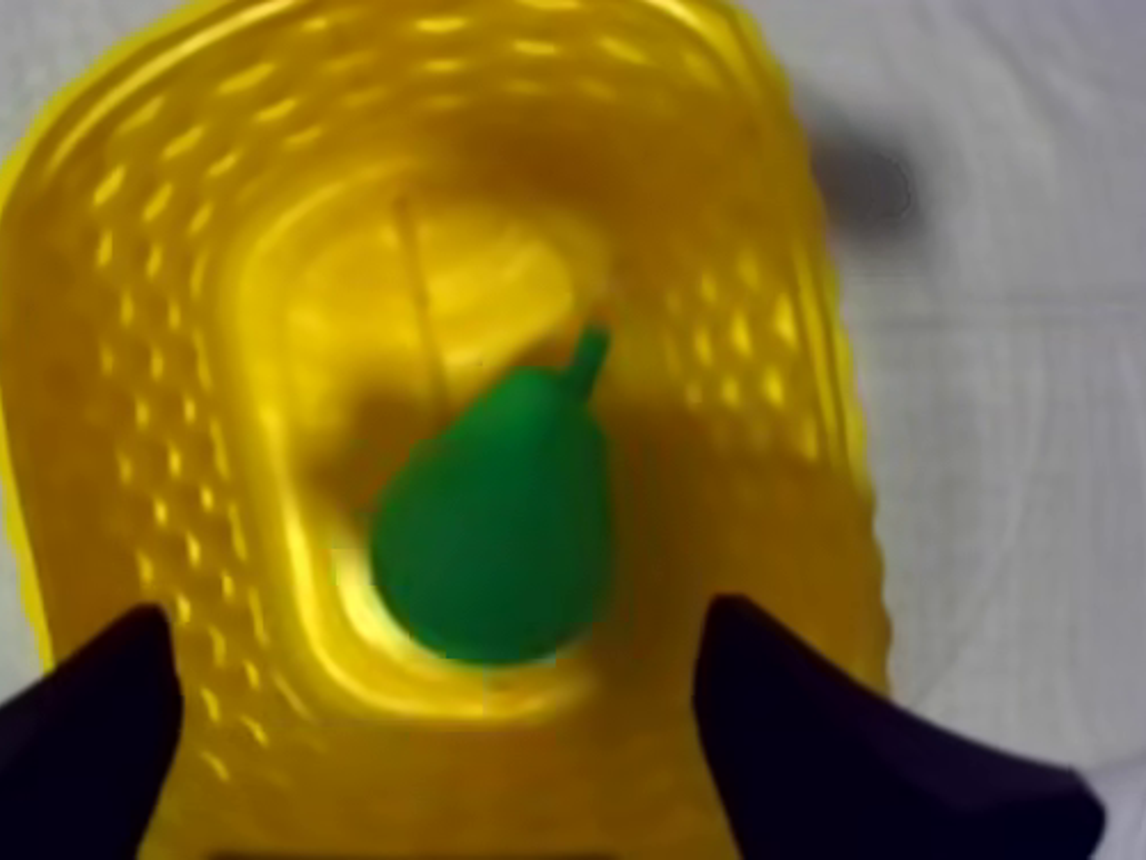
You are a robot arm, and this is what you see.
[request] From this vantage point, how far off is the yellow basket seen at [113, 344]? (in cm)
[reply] approx. 21.8 centimeters
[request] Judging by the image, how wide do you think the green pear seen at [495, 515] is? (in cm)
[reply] approx. 7.0 centimeters
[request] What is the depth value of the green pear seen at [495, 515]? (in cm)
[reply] approx. 25.4 centimeters
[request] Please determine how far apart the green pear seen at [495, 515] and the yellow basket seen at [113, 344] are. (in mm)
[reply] approx. 116 millimeters
